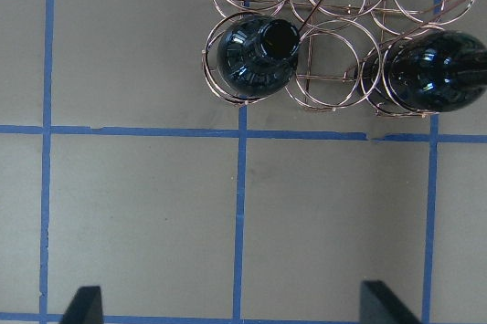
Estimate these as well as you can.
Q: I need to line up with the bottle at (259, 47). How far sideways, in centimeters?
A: 2.8 to the right
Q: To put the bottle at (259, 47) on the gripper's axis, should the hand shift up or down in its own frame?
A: up
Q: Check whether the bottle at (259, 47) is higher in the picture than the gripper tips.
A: yes
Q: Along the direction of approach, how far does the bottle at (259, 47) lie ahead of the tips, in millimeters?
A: 124
